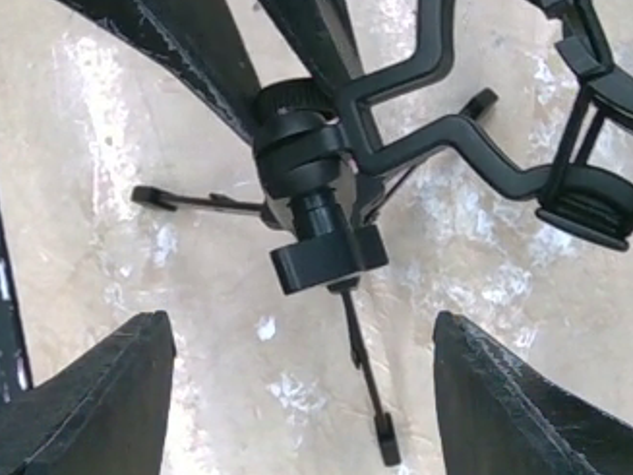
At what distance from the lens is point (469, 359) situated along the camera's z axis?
0.120 meters

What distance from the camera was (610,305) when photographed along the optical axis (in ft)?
1.178

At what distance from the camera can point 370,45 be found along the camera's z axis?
14.90 inches

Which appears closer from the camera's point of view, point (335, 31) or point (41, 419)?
point (41, 419)

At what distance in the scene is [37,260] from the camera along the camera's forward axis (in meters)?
0.379

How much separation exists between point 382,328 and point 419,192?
0.061 meters

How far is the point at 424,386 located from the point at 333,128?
188mm

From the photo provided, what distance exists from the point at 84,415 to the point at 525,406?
52 mm

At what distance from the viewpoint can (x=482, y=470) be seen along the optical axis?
11.0 cm

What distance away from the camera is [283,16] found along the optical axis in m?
0.179

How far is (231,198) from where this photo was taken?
1.233 feet

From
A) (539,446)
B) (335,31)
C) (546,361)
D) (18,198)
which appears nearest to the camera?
(539,446)

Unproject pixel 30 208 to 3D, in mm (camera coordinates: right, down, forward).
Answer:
(-131, -13, 382)

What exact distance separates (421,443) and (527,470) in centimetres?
27.7

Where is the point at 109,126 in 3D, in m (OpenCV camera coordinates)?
(-0.095, -0.050, 0.384)

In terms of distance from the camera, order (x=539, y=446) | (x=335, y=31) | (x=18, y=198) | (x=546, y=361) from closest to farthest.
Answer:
(x=539, y=446)
(x=335, y=31)
(x=546, y=361)
(x=18, y=198)

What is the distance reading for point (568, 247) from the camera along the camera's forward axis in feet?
1.190

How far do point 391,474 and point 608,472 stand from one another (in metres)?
0.292

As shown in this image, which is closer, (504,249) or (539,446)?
(539,446)

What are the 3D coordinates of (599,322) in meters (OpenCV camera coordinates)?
(0.120, 0.036, 0.358)

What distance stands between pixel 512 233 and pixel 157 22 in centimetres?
22.5

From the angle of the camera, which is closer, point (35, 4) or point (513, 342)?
point (513, 342)

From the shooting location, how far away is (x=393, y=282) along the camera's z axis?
0.367 metres
